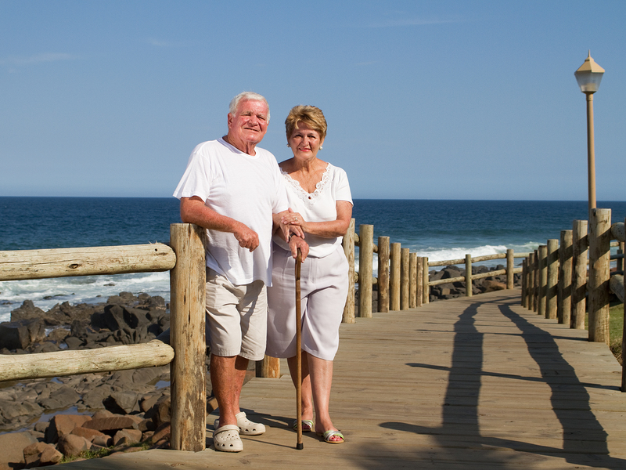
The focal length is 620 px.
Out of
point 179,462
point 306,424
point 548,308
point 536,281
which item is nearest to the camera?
point 179,462

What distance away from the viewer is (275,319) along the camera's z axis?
345cm

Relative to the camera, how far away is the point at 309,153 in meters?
3.39

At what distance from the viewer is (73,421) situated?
6.60 meters

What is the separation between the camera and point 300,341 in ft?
10.9

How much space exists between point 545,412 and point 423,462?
3.98 feet

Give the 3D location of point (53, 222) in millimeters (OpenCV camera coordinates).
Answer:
(-22889, -1071, 54576)

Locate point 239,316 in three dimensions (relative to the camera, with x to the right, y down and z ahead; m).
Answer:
(-0.38, 0.42, 3.21)

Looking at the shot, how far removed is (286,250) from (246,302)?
38 centimetres

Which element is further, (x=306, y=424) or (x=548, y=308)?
(x=548, y=308)

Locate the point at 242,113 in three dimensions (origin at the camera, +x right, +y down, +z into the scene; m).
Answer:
(-0.36, -0.61, 3.16)

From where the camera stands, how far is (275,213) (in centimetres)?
332

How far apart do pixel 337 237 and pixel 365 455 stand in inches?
46.3

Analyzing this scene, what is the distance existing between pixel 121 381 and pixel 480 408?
266 inches

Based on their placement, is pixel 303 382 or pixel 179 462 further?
pixel 303 382

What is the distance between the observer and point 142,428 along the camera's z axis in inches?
253

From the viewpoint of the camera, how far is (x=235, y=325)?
3179 millimetres

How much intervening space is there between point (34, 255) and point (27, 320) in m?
13.3

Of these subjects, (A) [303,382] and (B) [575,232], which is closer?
(A) [303,382]

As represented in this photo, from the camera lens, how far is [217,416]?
3816mm

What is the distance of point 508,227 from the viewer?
55273 millimetres

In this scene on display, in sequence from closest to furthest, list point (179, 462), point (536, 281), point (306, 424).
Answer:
point (179, 462) → point (306, 424) → point (536, 281)

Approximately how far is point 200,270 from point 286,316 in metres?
0.61
